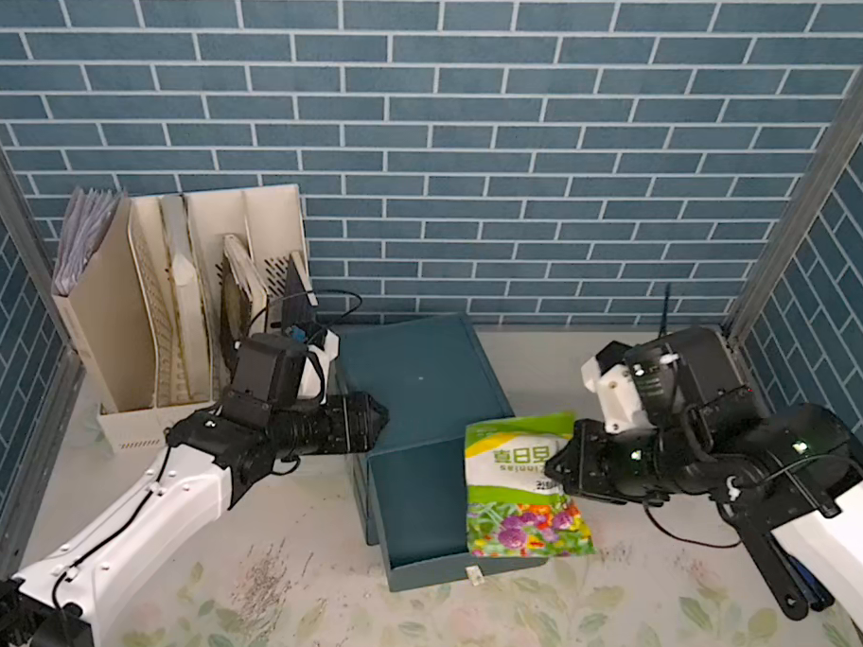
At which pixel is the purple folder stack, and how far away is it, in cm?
(88, 218), 95.1 cm
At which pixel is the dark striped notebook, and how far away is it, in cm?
(281, 273), 117.5 cm
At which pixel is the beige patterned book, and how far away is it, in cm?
(244, 288), 98.6 cm
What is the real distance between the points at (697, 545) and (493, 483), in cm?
20.7
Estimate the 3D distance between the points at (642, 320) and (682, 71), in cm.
47.0
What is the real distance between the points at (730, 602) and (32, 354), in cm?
111.7
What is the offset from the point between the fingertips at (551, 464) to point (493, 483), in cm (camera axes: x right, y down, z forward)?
-5.9, 2.0, 0.3
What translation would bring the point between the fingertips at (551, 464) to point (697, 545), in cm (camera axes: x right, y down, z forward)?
8.4, 5.0, -14.4
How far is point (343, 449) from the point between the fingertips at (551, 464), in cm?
21.6
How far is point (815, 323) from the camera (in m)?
1.07
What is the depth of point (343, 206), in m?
1.08
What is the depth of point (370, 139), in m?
1.00
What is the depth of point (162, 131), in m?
0.99
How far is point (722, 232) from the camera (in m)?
1.12
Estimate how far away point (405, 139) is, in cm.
100.0
